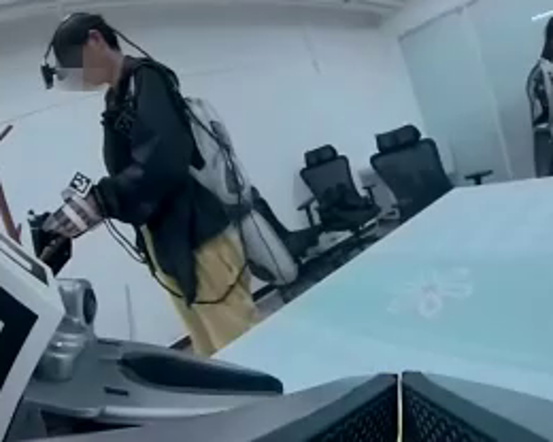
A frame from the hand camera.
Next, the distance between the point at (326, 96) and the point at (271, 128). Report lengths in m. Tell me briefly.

About 0.69 metres apart.

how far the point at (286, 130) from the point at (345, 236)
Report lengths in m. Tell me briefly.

It comes to 1.11 metres.

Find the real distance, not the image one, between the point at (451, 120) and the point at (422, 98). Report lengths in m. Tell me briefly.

About 0.47 metres, straight-line.

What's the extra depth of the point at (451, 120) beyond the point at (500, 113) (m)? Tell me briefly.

The gap is 0.51 metres.

